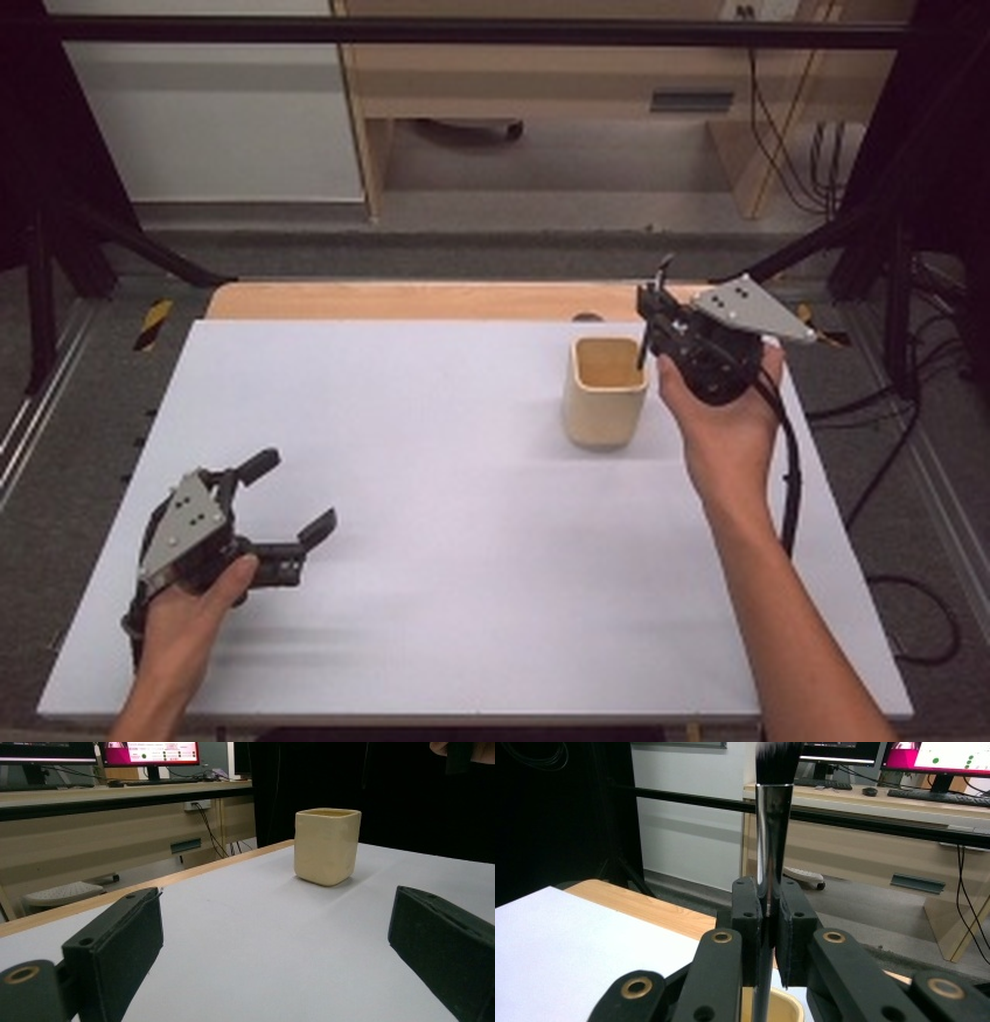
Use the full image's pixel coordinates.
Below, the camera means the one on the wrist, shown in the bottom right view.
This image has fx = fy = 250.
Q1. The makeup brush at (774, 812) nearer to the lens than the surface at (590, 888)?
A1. Yes

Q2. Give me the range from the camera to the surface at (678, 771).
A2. It's roughly 143.3 centimetres from the lens.

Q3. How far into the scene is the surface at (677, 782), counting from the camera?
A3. The surface at (677, 782) sits about 146.1 centimetres away.

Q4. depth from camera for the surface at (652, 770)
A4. Somewhere near 149.7 centimetres.

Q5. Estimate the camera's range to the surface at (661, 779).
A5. 149.9 centimetres.

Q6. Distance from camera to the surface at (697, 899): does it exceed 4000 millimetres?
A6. No

